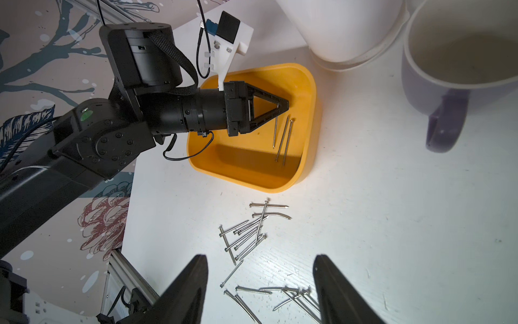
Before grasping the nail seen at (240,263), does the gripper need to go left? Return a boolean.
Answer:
true
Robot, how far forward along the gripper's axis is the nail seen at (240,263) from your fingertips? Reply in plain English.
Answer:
Moving straight along its axis, the tool tip reaches the level of the nail seen at (240,263) after 15.5cm.
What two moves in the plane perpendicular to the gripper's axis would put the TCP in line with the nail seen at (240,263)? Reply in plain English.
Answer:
The in-plane displacement from the gripper axis to the nail seen at (240,263) amounts to 3.7cm left and 21.7cm down.
